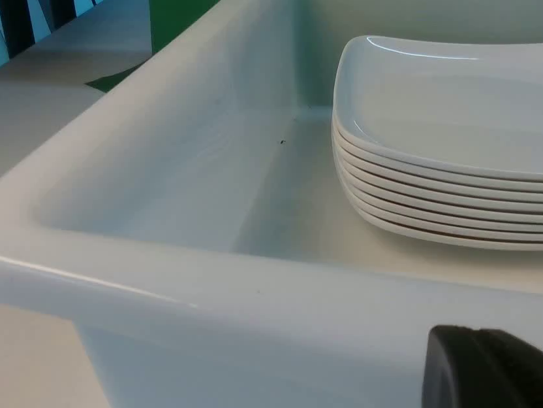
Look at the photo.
Prompt: how far away is the point at (481, 374) from the camera in this shot
Measure in cm.
Response: 9.6 cm.

Prompt: I'd like to know the distance between the point at (182, 164) and the point at (481, 374). Measure in cm.
Response: 23.2 cm.

Prompt: How far are the point at (349, 8) and the point at (254, 95) from each other? Measure in cm.
Response: 18.8 cm.

